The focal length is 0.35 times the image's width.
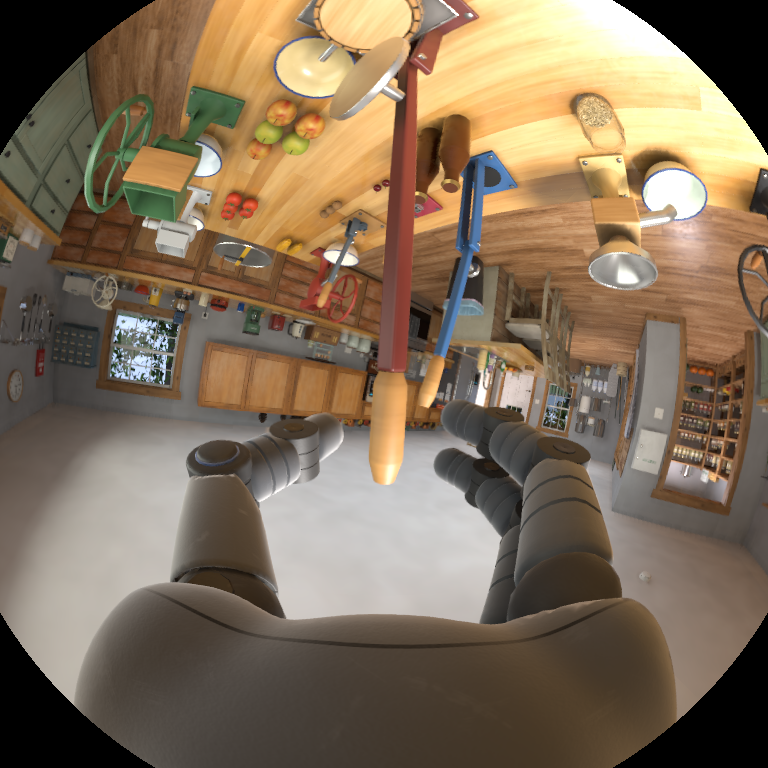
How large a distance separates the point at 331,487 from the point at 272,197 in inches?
85.15

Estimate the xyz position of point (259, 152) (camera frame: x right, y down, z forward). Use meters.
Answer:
(-0.314, -0.585, 0.450)

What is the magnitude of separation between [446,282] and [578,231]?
81.79 inches

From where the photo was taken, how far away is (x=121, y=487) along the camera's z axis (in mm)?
1091

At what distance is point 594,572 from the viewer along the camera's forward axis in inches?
1.19

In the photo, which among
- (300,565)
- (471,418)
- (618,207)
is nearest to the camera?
(471,418)

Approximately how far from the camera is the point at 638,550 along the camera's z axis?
1.27 meters

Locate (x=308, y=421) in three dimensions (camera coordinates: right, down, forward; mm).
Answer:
(-38, 19, 132)

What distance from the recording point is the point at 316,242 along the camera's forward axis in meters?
1.12

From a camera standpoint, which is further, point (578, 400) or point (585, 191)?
point (578, 400)

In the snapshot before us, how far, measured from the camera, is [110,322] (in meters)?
1.96

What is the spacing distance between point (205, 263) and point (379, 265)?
7.063 feet

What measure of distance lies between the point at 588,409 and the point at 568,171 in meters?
7.07

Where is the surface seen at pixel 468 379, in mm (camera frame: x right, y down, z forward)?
(1718, -92, 5298)

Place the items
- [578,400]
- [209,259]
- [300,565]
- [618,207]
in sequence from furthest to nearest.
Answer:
[578,400]
[209,259]
[300,565]
[618,207]

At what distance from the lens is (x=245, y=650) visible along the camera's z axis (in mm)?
18

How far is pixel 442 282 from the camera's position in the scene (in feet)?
11.40

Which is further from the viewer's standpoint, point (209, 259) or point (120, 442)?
point (209, 259)

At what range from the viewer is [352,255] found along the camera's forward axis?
1081 mm

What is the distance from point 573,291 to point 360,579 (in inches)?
135.12

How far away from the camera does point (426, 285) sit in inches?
147.04

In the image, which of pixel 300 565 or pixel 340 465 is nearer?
pixel 300 565

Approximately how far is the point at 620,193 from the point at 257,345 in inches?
149.28
